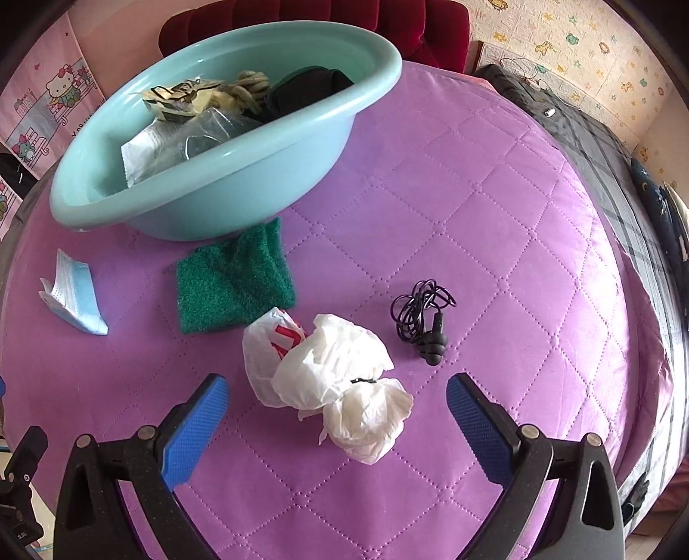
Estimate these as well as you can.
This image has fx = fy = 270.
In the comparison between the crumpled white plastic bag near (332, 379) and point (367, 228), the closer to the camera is the crumpled white plastic bag near (332, 379).
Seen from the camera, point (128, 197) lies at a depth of 7.0 cm.
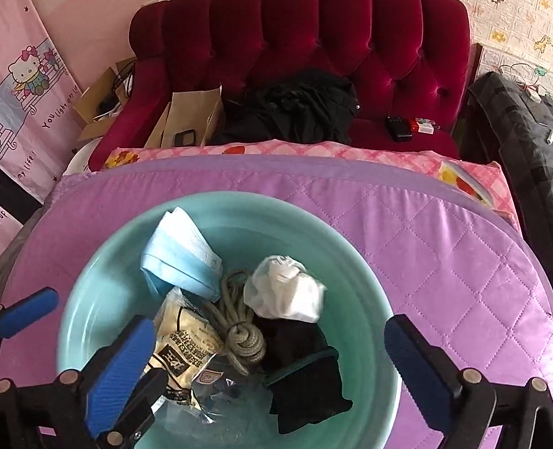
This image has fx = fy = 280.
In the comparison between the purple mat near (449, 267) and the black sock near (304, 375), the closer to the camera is the black sock.
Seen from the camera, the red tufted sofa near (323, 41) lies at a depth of 76.8 cm.
